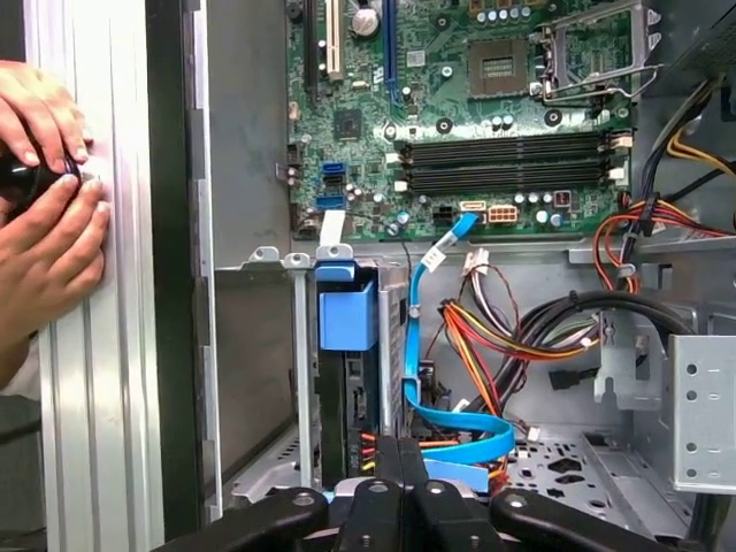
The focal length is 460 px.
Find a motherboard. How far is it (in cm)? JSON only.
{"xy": [438, 109], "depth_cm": 33.3}
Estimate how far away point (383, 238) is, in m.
0.34
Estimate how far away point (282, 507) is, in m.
0.10
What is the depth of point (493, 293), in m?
0.34
